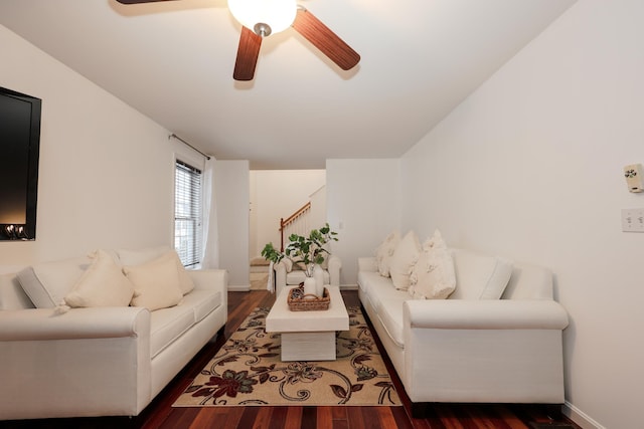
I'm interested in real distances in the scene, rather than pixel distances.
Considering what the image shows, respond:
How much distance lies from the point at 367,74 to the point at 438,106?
1081mm

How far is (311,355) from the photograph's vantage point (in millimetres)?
2334

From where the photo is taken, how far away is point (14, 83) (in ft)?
5.91

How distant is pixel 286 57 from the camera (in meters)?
2.02

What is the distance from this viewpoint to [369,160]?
5145 mm

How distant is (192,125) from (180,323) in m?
2.34

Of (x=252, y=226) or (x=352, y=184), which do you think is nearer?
(x=352, y=184)

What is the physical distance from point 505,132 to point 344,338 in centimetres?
232

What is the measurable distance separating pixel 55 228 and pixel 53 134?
701mm

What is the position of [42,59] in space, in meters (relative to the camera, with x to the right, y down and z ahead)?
(-1.96, -1.09, 1.96)

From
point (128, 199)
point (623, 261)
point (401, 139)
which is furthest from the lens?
point (401, 139)

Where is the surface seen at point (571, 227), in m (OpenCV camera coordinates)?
(1.43, 0.07, 1.60)

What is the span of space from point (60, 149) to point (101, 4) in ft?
3.86

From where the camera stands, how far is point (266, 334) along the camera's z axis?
296 centimetres

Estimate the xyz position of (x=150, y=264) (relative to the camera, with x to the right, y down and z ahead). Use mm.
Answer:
(-1443, 423, 2348)

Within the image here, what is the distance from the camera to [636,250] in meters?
1.29

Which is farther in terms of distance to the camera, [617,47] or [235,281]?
[235,281]

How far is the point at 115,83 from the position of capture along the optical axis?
239 centimetres

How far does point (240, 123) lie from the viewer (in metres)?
3.25

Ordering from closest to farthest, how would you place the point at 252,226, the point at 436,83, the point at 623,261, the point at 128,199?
the point at 623,261 < the point at 436,83 < the point at 128,199 < the point at 252,226

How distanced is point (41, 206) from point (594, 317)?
351 centimetres

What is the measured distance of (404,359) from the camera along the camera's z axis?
175 centimetres

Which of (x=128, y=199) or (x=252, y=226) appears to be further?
(x=252, y=226)
